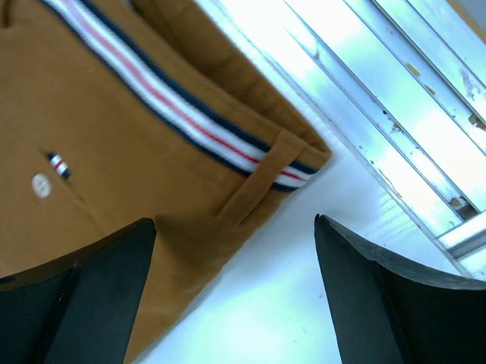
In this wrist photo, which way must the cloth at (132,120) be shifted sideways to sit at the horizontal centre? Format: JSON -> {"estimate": "right"}
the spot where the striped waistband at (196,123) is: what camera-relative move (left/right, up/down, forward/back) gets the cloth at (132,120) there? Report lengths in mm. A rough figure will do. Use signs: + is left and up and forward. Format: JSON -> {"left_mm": -35, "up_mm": -4, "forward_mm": -14}
